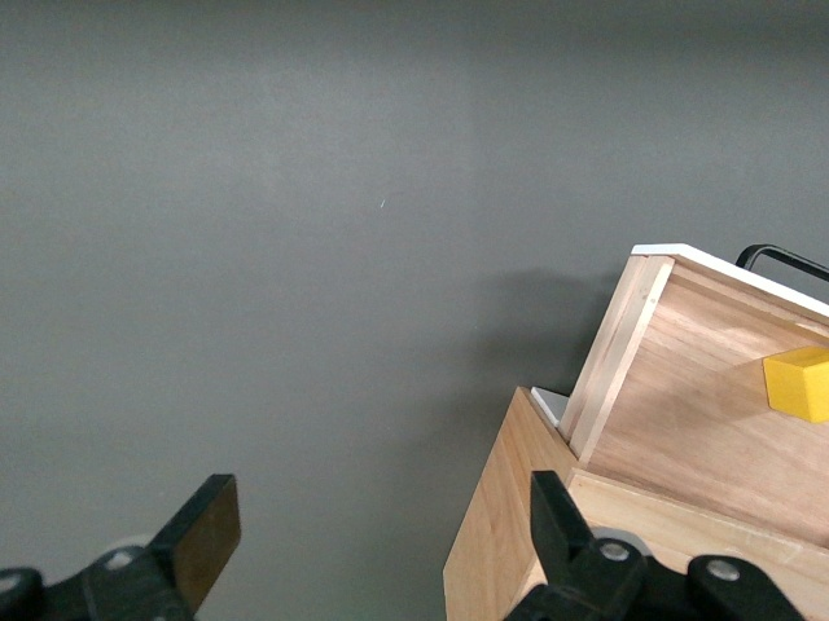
L/R of the block seen at <795, 384> w.r.t. gripper - right
the drawer seen at <687, 413> side-to-side offset - right 26.0 cm
tool tip to the block seen at <795, 384> along axis - 26.1 cm
